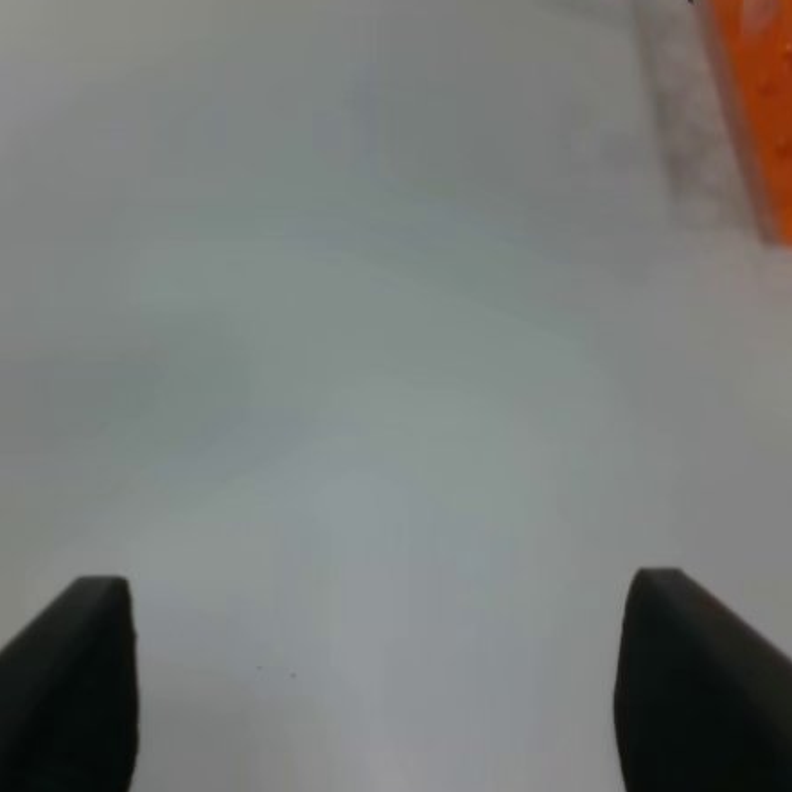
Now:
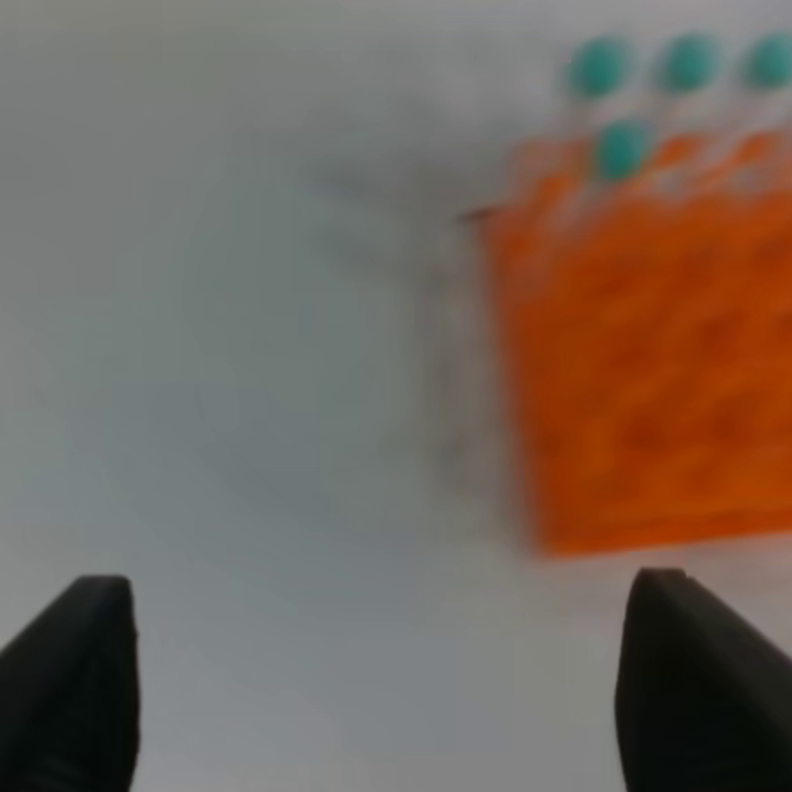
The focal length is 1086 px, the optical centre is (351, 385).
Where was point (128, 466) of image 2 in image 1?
[360, 157]
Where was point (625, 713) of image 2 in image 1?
on the gripper
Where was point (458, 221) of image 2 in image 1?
out of view
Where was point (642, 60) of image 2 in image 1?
out of view
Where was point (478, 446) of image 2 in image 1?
[701, 158]
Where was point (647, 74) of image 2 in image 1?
out of view
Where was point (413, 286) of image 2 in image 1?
[635, 30]
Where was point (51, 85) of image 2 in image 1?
out of view
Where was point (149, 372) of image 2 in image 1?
[380, 88]
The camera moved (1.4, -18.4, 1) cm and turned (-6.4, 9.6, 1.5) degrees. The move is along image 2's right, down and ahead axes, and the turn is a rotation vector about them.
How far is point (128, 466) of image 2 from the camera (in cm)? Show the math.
In image 1: (360, 157)
Lens distortion: small
Without the rotation = (360, 157) rotated by (6.4, -9.6, -1.5) degrees = (166, 25)
Shift in y = 25 - 466 = -441 px
Pixels from centre = 25 - 385 = -360 px
Depth = (focal length · move down - pixels from centre · move ahead) / shift = (1086 · (-18.4) - (-360) · 1) / (-441) = (-19982.4 - (-360)) / (-441) = -19622.4 / (-441) = 44.5 cm
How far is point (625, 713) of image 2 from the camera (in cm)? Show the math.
In image 1: it moves with the camera, so can't triangulate
Depth by eye ≈ 12.2 cm
